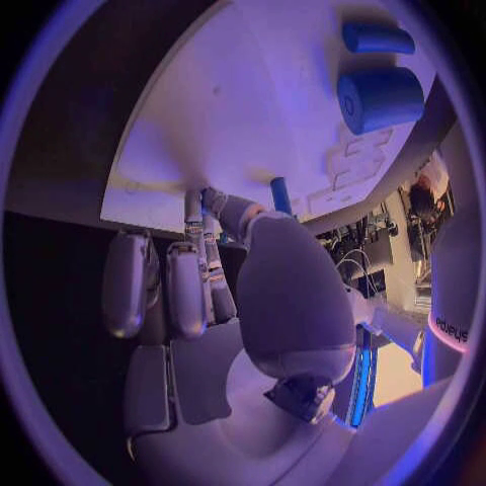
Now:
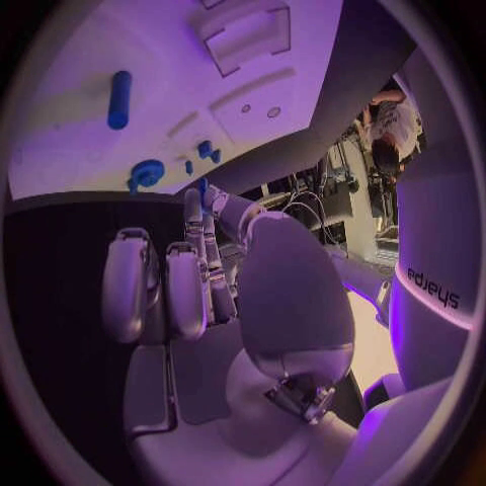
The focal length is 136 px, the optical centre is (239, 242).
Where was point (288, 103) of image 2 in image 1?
[356, 190]
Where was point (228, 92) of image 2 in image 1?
[324, 187]
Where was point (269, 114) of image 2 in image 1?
[342, 197]
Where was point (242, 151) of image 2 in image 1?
[312, 217]
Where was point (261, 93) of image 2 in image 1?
[343, 188]
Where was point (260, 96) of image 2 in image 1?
[342, 189]
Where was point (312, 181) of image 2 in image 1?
[356, 233]
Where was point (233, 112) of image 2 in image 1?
[321, 198]
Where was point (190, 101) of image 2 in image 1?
[300, 191]
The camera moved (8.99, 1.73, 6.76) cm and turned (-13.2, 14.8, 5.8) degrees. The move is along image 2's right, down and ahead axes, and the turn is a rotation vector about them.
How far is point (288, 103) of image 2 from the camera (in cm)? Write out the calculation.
Match in image 1: (356, 190)
Lens distortion: too large to triangulate
Depth by eye ≈ 15.9 cm
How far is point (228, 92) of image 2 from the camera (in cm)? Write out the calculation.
Match in image 1: (324, 187)
Lens distortion: too large to triangulate
Depth by eye ≈ 12.2 cm
